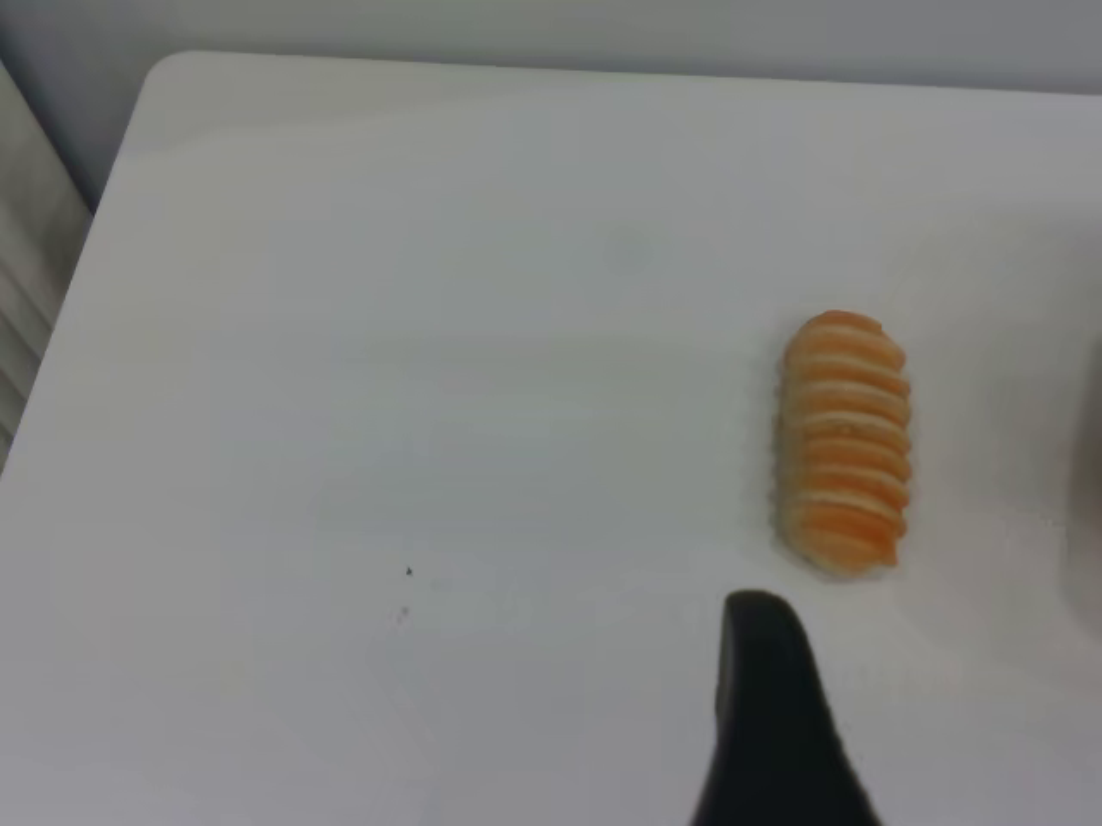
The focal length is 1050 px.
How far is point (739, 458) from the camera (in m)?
0.551
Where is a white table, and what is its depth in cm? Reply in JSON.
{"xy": [433, 345], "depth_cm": 58.1}
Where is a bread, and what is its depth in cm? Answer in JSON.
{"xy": [844, 441], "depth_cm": 51.6}
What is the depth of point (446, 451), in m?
0.548
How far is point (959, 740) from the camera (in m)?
0.481
